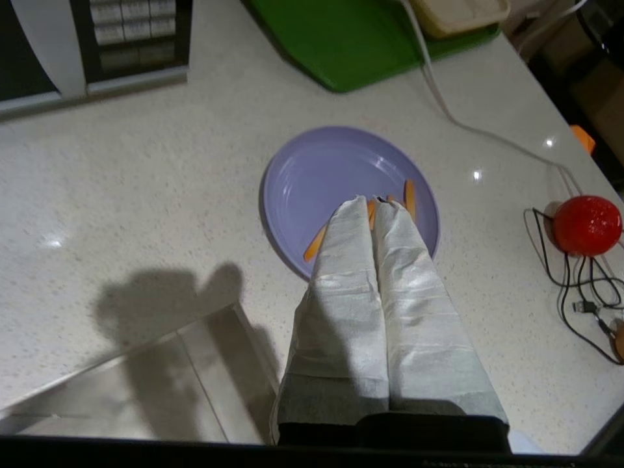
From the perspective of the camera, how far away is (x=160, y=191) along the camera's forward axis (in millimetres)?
426

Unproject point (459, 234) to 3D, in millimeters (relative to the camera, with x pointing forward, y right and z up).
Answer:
(521, 186, -1)

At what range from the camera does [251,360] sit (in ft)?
1.264

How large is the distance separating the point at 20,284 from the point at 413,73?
0.549 meters

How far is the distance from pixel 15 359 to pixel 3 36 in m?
0.244

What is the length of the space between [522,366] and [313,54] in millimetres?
474

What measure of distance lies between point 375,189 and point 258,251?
0.164 meters

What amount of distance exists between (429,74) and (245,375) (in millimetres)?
484

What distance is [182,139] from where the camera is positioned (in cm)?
45.8

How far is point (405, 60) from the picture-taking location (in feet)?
2.011

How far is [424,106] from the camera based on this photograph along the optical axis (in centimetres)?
59.7

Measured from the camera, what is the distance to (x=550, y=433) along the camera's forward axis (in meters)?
0.451

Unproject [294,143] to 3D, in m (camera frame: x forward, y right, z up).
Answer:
(0.466, -0.019, 0.100)

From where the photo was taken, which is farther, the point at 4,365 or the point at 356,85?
the point at 356,85

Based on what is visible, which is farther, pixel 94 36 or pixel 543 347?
pixel 543 347

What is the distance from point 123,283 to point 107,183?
0.338ft

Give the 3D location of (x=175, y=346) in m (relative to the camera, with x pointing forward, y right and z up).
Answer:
(0.372, -0.120, -0.099)

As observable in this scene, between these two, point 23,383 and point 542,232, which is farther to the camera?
point 542,232

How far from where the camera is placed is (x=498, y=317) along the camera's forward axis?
0.490 metres

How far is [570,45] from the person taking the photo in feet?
6.033

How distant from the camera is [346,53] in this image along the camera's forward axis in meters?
0.585
